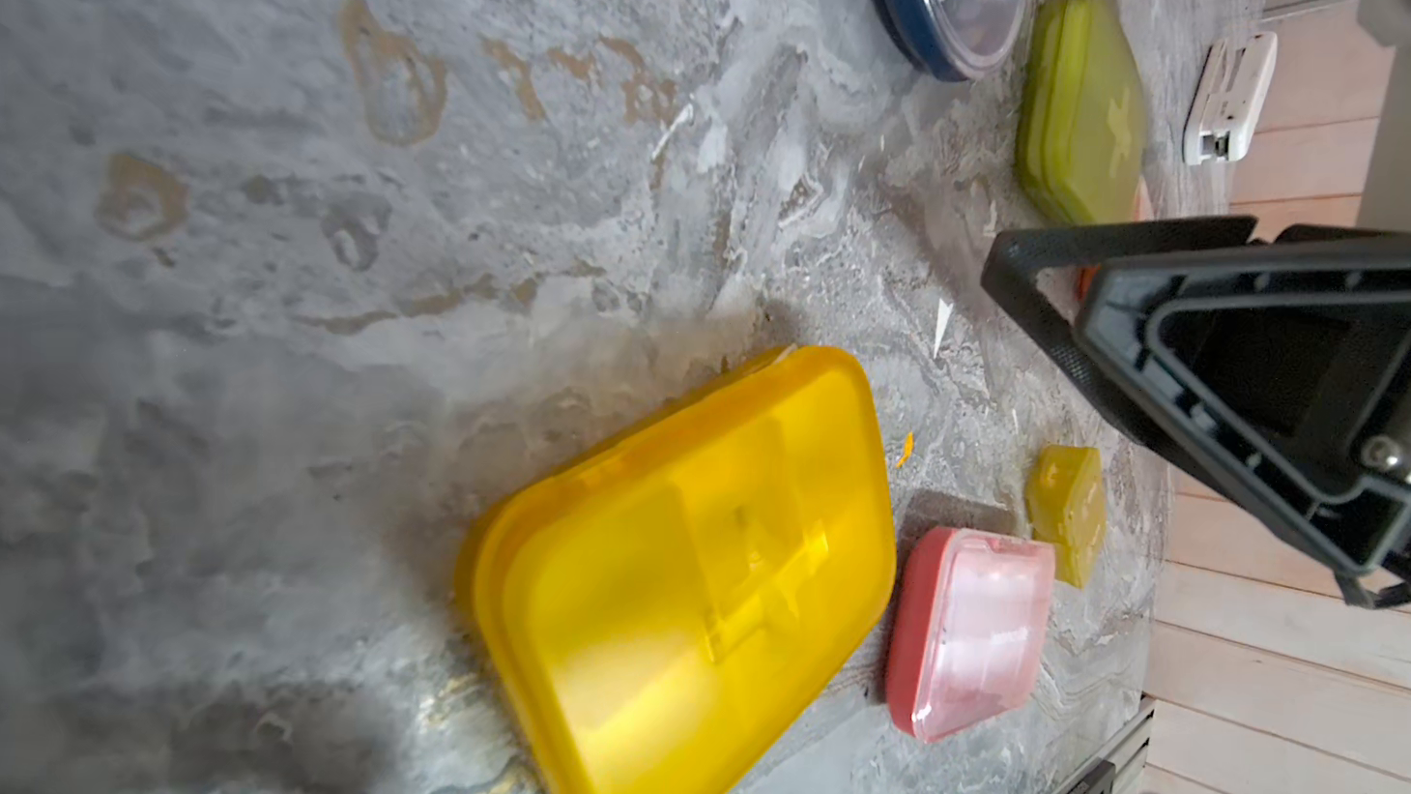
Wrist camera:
Prompt: Now find how far the glossy yellow pillbox at x=683, y=601 is from the lime-olive pillbox at x=1082, y=110.
Response: 22.8 cm

Prompt: I need to know which is nearer the camera, the glossy yellow pillbox at x=683, y=601 or the lime-olive pillbox at x=1082, y=110.
Response: the glossy yellow pillbox

Prompt: Exceeds 21 cm in width: the glossy yellow pillbox at x=683, y=601? Return a boolean.
Response: false

